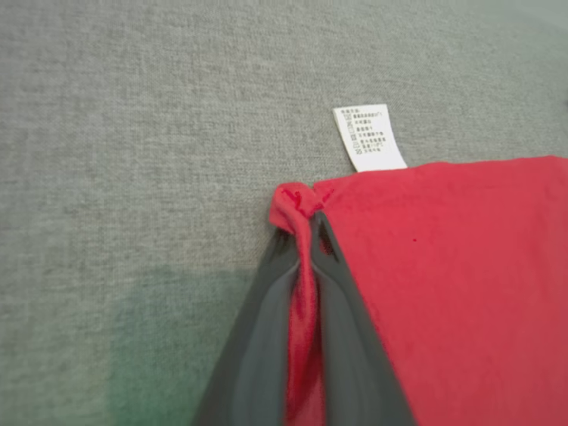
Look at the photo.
The range from the camera to the spot at (259,141) is 11 centimeters.
Measured from the camera, the spot at (504,389) is 10 centimeters away.
In camera coordinates, the white care label seen at (369,138) has a depth of 12 centimeters.
The scene depth at the spot at (278,40) is 12 centimeters.
The camera is separated from the spot at (494,344) by 11 centimeters.
The spot at (160,300) is at a depth of 8 centimeters.
For the spot at (230,260) versus the spot at (286,33), closer to the camera is the spot at (230,260).
